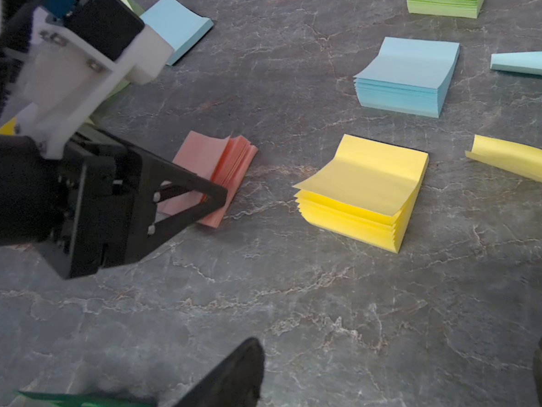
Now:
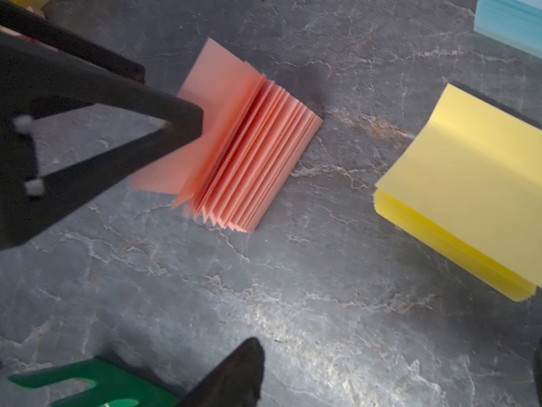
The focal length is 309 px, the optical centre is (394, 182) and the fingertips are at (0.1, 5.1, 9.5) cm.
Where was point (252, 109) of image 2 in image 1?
[218, 169]
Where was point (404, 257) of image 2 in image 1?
[327, 248]
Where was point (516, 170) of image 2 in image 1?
[390, 172]
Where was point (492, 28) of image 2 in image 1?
[369, 101]
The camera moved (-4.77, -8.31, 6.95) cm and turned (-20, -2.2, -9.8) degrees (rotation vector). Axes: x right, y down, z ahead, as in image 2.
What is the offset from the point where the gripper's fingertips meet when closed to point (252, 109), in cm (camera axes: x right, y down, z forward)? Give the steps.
Match in image 1: (218, 169)
Lens distortion: small
Without the rotation = (218, 169) rotated by (20, 2.2, 9.8) degrees = (232, 24)
Disparity in y = 24 - 109 = -85 px
Pixels from centre = 24 - 182 = -158 px
Depth = (focal length * move down - pixels from centre * move ahead) / disparity = (309 * (-8.31) - (-158) * 6.95) / (-85) = (-2567.79 - (-1098.1)) / (-85) = -1469.69 / (-85) = 17.3 cm
Right of the camera ≈ -8.0 cm
Down from the camera ≈ -3.8 cm
Offset = (right, down, depth) - fingertips = (-8.0, -3.8, 17.3) - (0.1, 5.1, 9.5) = (-8.1, -8.9, 7.8) cm
If I closed now, would that point be between the fingertips? no
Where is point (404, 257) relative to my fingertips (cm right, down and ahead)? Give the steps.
Match in image 1: (327, 248)
Lens distortion: small
Without the rotation = (327, 248) rotated by (20, 2.2, 9.8) degrees = (339, 128)
Disparity in y = 128 - 257 = -129 px
Pixels from centre = 128 - 182 = -54 px
Depth = (focal length * move down - pixels from centre * move ahead) / disparity = (309 * (-8.31) - (-54) * 6.95) / (-129) = (-2567.79 - (-375.3)) / (-129) = -2192.49 / (-129) = 17.0 cm
Right of the camera ≈ 0.5 cm
Down from the camera ≈ 3.9 cm
Offset = (right, down, depth) - fingertips = (0.5, 3.9, 17.0) - (0.1, 5.1, 9.5) = (0.4, -1.2, 7.5) cm
If I closed now, would that point be between the fingertips? no
